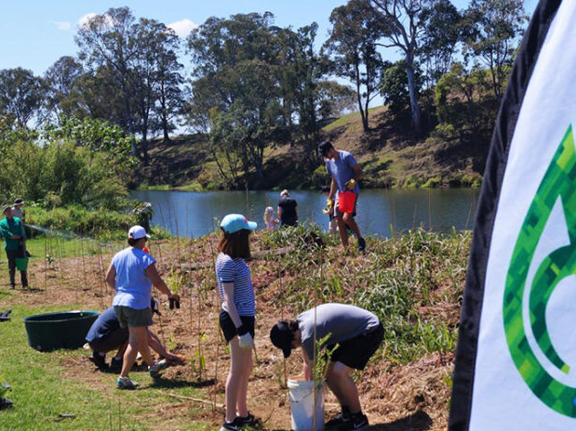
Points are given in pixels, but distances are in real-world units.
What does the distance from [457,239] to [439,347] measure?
13.3ft

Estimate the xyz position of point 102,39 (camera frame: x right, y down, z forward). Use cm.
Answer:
(-1900, -1809, 7582)

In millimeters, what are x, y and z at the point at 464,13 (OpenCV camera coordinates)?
(13033, -14923, 54833)

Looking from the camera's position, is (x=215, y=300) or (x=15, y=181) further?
(x=15, y=181)

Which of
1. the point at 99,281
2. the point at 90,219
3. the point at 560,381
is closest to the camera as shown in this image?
the point at 560,381

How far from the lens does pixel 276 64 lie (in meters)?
67.5

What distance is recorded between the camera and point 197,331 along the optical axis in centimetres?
1003

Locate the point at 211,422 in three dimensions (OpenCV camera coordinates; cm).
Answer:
(-64, 174, 622)

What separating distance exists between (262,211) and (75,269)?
745 inches

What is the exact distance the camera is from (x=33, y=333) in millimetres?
8952

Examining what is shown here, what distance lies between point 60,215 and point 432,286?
66.0ft

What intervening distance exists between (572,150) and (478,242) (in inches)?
11.8

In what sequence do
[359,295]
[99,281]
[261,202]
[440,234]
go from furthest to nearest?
[261,202] > [99,281] > [440,234] > [359,295]

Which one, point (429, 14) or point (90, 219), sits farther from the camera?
point (429, 14)

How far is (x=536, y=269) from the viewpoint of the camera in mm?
1493

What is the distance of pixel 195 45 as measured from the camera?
254ft

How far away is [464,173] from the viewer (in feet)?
160

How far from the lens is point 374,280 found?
30.8ft

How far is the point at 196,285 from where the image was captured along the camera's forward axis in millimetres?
13261

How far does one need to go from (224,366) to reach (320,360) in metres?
3.07

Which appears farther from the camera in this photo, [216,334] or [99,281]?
[99,281]

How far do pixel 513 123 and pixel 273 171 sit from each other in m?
61.0

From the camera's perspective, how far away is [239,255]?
215 inches
